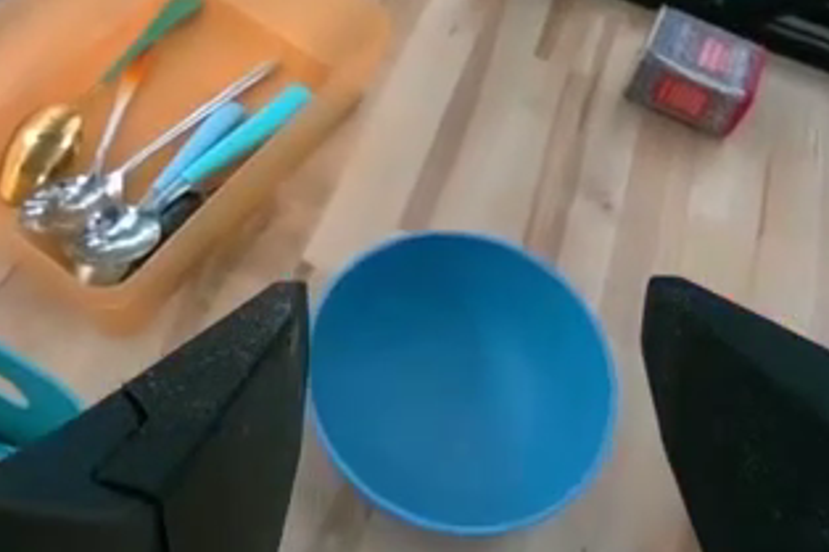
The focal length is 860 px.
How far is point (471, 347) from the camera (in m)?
0.470
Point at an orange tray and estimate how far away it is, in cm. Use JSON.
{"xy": [17, 62], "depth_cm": 52.9}
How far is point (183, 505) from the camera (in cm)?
6.2
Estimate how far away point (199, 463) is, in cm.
6.5
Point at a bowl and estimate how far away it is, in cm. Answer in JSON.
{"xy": [463, 384], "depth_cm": 46.1}
